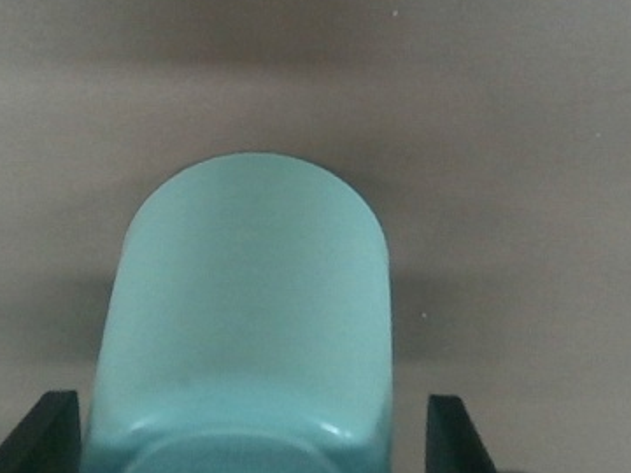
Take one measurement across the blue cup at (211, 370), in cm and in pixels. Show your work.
Physical size ~ 5.7 cm
Endpoints: (97, 369), (391, 374)
Size in the image = sqrt((391 - 97)**2 + (374 - 369)**2) = 294 px
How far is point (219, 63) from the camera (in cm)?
16.9
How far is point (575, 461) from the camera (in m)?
0.222
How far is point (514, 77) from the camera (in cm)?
17.2
